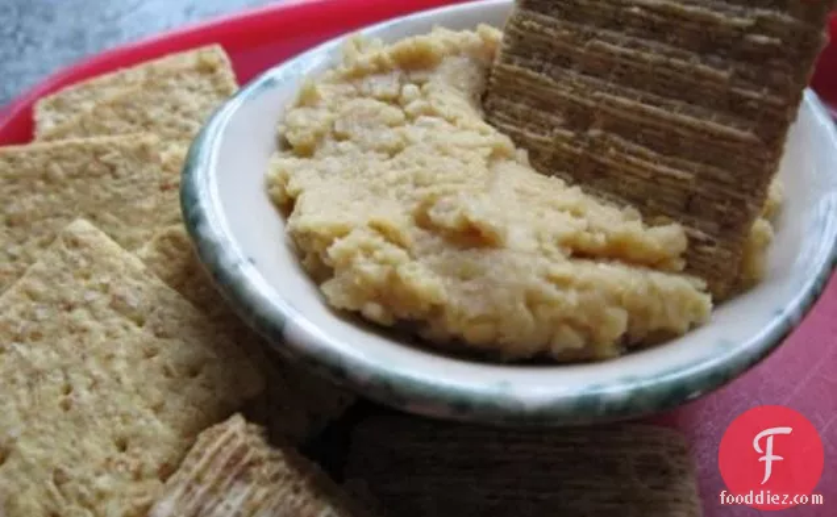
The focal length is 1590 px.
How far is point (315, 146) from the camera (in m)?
0.244
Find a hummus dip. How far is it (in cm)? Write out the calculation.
Location: (466, 216)
Endpoints: (288, 113), (675, 334)
Apparent span = √((675 − 288)² + (334 − 113)²) = 446 px
Actual span ≈ 6.3 cm
Depth = focal length × actual span / apparent span = 1590 × 6.3 / 446 = 22.5 cm
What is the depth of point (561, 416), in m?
0.213
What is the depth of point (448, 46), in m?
0.251
